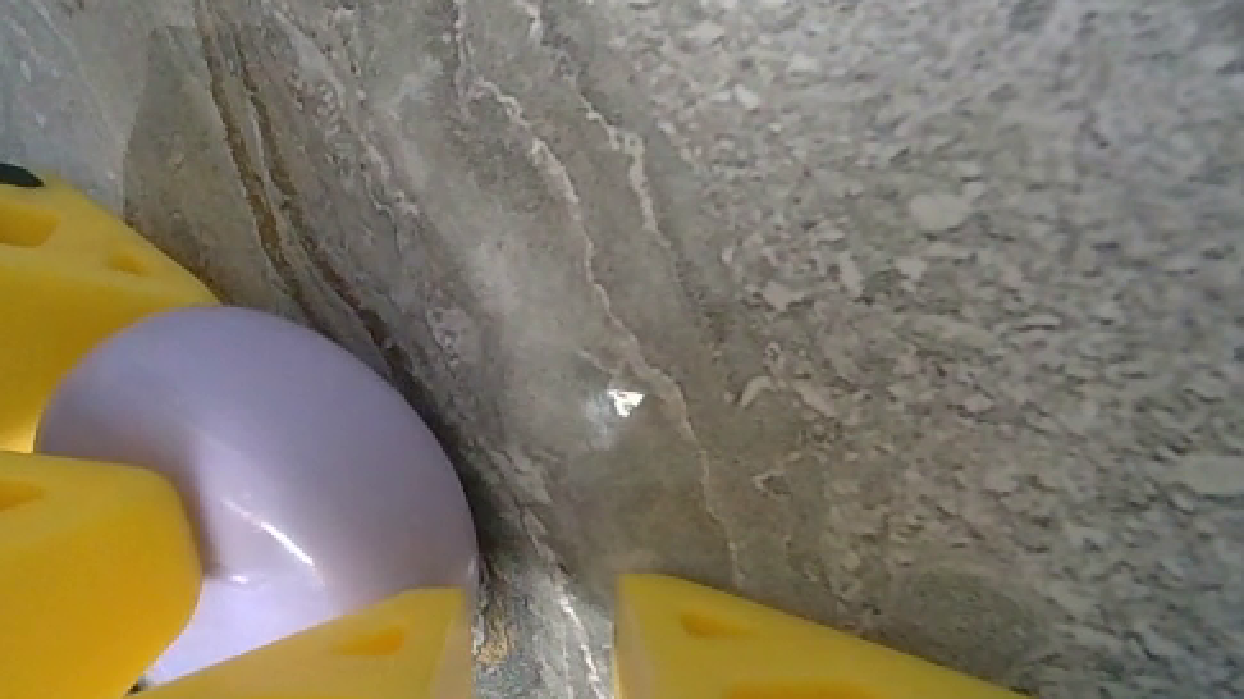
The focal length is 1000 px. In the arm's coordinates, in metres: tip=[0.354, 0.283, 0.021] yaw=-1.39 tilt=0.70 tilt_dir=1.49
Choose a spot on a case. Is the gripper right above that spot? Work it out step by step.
Case: at (259, 490)
Where the gripper would land: (578, 595)
Offset right in the picture ≈ -0.017 m
Offset up in the picture ≈ 0.016 m
Picture right, in the arm's axes = (cos(yaw), sin(yaw)) = (cos(-1.39), sin(-1.39)) = (0.180, -0.984)
Picture up, in the arm's axes = (-sin(yaw), cos(yaw)) = (0.984, 0.180)
Move = offset right × picture right + offset up × picture up = -0.017 × (0.180, -0.984) + 0.016 × (0.984, 0.180) = (0.013, 0.020) m
Target = tip + move = (0.354, 0.283) + (0.013, 0.020) = (0.367, 0.303) m
Distance to move = √(0.013² + 0.020²) = 0.024 m
Lined up (within 0.02 m)? 0.024 ≥ 0.02, so no
